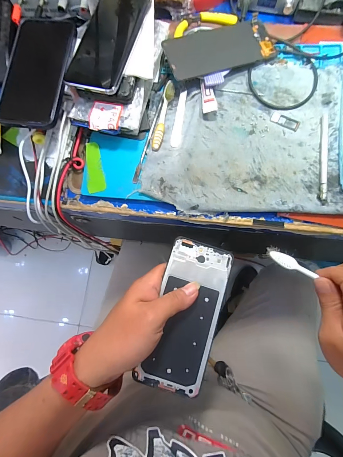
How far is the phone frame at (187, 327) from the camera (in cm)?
27.2
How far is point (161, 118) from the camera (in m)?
0.342
